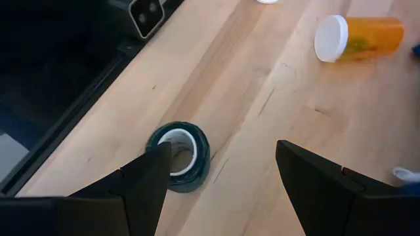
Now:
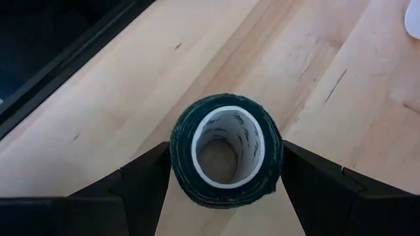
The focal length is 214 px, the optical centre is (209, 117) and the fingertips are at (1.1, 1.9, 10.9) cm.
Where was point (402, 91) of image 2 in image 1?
[315, 100]
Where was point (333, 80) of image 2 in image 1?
[264, 98]
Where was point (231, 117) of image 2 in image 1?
[180, 135]
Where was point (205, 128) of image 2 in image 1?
[168, 143]
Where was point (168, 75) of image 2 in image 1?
[148, 109]
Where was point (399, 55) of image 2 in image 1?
[312, 74]
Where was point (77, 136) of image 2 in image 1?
[89, 159]
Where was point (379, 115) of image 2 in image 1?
[297, 120]
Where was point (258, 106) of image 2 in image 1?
[195, 126]
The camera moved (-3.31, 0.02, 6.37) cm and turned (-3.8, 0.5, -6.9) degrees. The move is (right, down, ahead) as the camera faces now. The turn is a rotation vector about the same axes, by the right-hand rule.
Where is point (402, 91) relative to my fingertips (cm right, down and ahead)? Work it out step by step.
In image 1: (315, 100)
Lens distortion: small
Corrected for the turn = (315, 100) rotated by (3.8, -0.5, 6.9) degrees = (315, 99)
Disparity in x = 315 - 402 = -87 px
Pixels from centre = 315 - 209 = 106 px
Depth = (focal length · move right - pixels from centre · move ahead) / disparity = (214 · (-3.31) - 106 · 6.37) / (-87) = (-708.34 - 675.22) / (-87) = -1383.56 / (-87) = 15.9 cm
Right of the camera ≈ 14.6 cm
Down from the camera ≈ -1.9 cm
From the fingertips = (right, down, depth) - fingertips = (14.6, -1.9, 15.9) - (1.1, 1.9, 10.9) = (13.5, -3.8, 5.0) cm
Between the fingers? no
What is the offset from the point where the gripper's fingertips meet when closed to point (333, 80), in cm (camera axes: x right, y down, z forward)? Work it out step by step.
In image 1: (264, 98)
Lens distortion: small
Corrected for the turn = (264, 98) rotated by (3.8, -0.5, 6.9) degrees = (265, 90)
Disparity in x = 265 - 333 = -68 px
Pixels from centre = 265 - 209 = 56 px
Depth = (focal length · move right - pixels from centre · move ahead) / disparity = (214 · (-3.31) - 56 · 6.37) / (-68) = (-708.34 - 356.72) / (-68) = -1065.06 / (-68) = 15.7 cm
Right of the camera = (x - centre x) · depth / focal length = (333 - 209) · 15.7 / 214 = 9.1 cm
Down from the camera = (y - centre y) · depth / focal length = (80 - 117) · 15.7 / 214 = -2.7 cm
From the fingertips = (right, down, depth) - fingertips = (9.1, -2.7, 15.7) - (1.1, 1.9, 10.9) = (8.0, -4.6, 4.8) cm
Between the fingers? no
